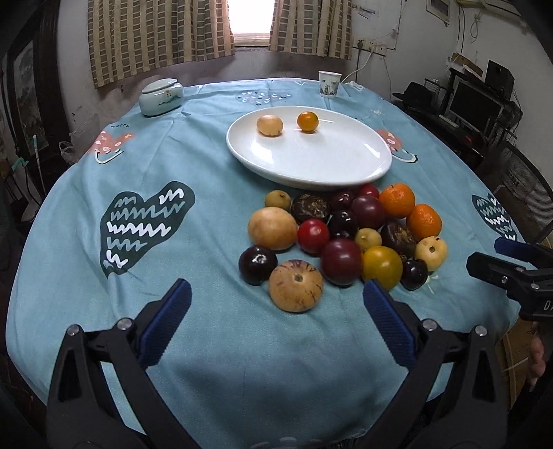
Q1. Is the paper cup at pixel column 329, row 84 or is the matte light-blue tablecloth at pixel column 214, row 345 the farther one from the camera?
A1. The paper cup is the farther one.

